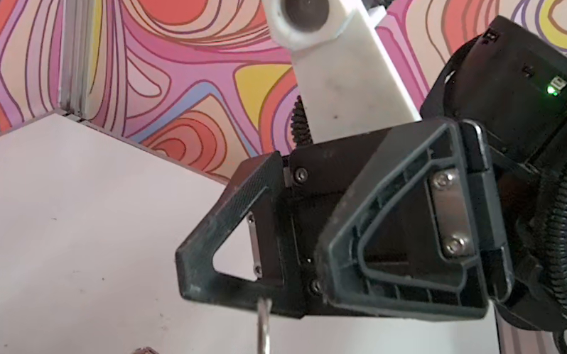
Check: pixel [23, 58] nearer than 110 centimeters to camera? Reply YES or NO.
YES
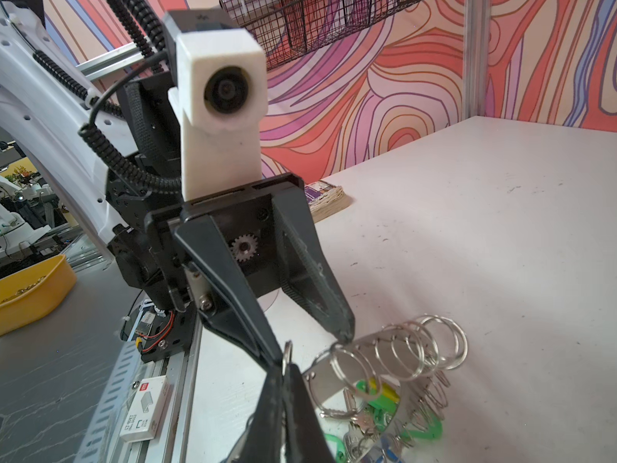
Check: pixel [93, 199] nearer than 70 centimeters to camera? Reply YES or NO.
YES
